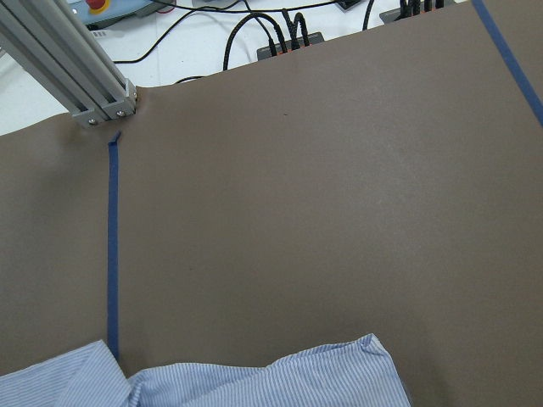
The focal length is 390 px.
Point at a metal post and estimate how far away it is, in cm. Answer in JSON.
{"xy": [42, 34], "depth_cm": 32.4}
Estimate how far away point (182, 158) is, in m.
0.394
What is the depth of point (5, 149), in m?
0.449
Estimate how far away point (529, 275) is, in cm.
28.8
